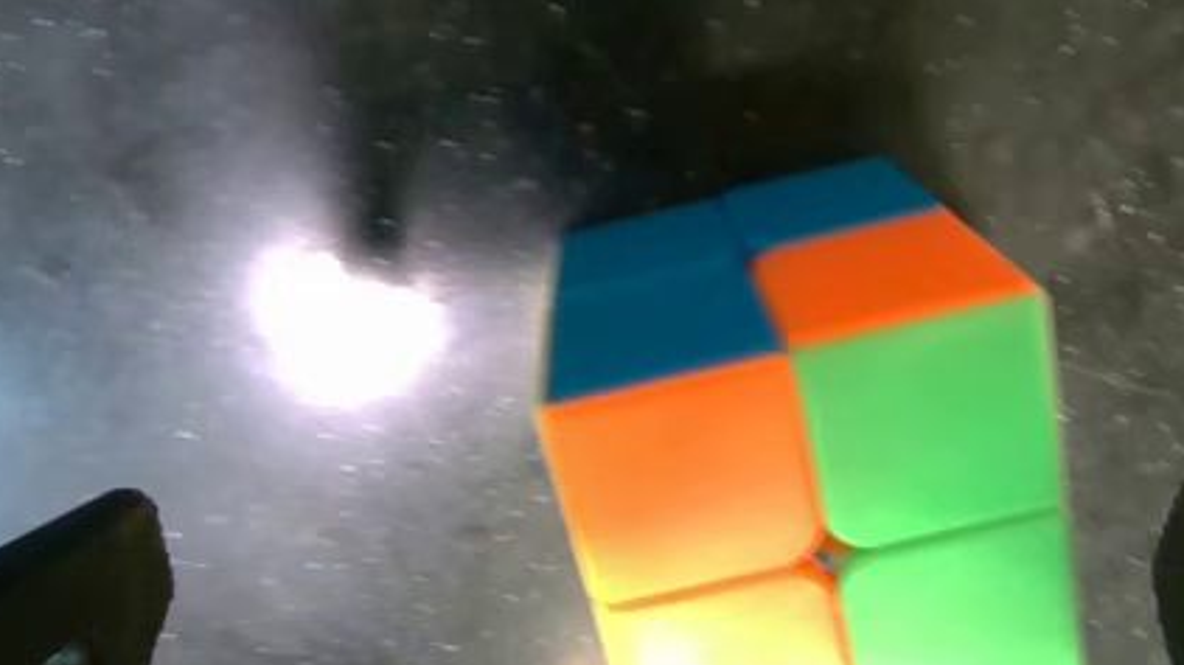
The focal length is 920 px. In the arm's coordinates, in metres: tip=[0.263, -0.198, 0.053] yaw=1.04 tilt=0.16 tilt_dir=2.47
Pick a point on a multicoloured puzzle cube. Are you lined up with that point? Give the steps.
Multicoloured puzzle cube: pixel (803, 455)
Going straight down, the gripper lands at: (607, 561)
Error right in the picture ≈ 0.019 m
Error up in the picture ≈ 0.015 m
Picture right, in the arm's axes = (cos(yaw), sin(yaw)) = (cos(1.04), sin(1.04)) = (0.506, 0.862)
Picture up, in the arm's axes = (-sin(yaw), cos(yaw)) = (-0.862, 0.506)
Move = error right × picture right + error up × picture up = 0.019 × (0.506, 0.862) + 0.015 × (-0.862, 0.506) = (-0.003, 0.024) m
Goal = tip + move = (0.263, -0.198) + (-0.003, 0.024) = (0.260, -0.174) m
Length of the move = √((-0.003)² + 0.024²) = 0.024 m
Lined up (within 0.02 m)? 0.024 ≥ 0.02, so no
